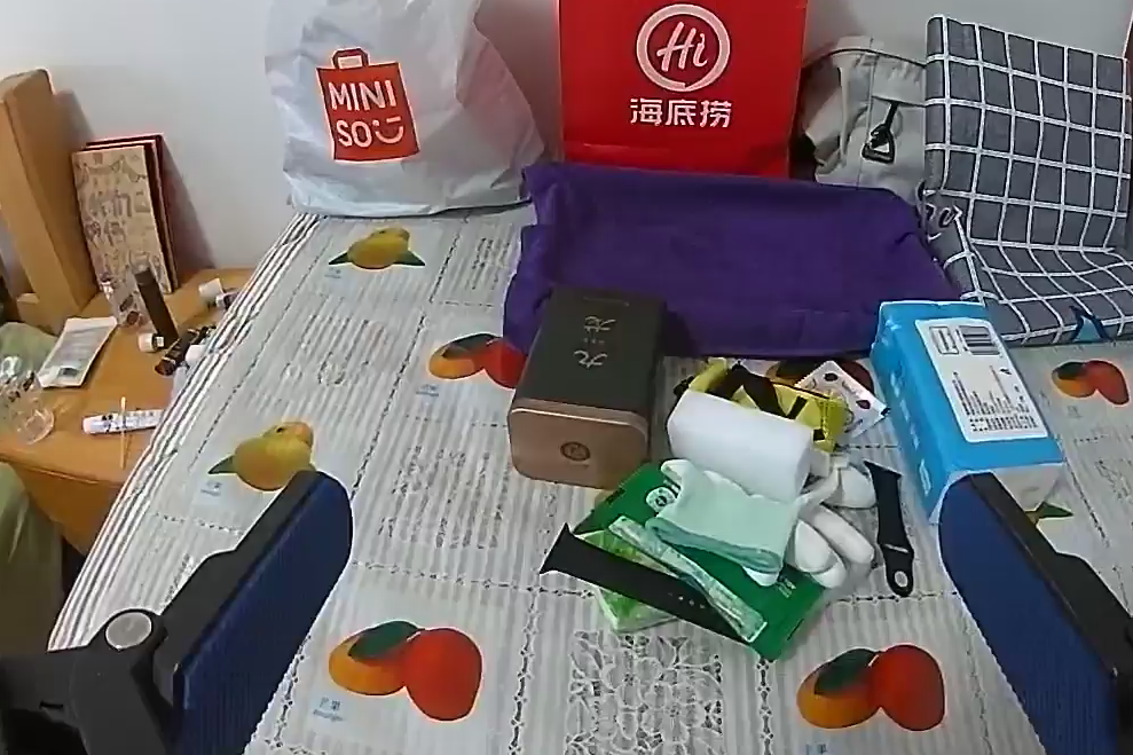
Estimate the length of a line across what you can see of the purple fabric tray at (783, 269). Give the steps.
Physical size ≈ 35.8 cm
Edges: (520, 255), (940, 268)
Size in the image = √((940 − 520)² + (268 − 255)²) = 420 px
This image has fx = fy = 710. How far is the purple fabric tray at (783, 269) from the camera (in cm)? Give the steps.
Depth = focal length × physical size / size in the image = 710 × 35.8 / 420 = 60.5 cm
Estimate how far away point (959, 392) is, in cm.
41.8
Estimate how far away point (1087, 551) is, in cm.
37.6
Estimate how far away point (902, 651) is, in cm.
33.2
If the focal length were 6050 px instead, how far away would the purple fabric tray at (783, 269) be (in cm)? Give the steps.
Depth = focal length × physical size / size in the image = 6050 × 35.8 / 420 = 515.7 cm
